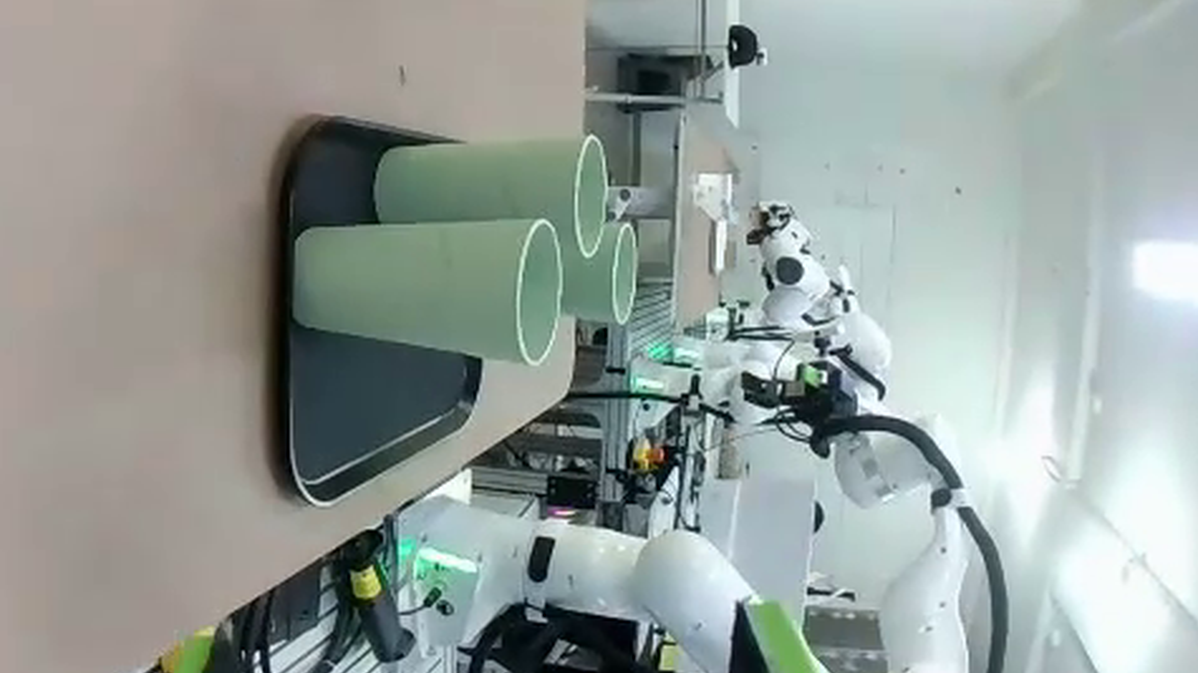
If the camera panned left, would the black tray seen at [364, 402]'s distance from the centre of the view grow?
No

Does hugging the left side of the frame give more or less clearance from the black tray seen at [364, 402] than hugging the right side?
Less

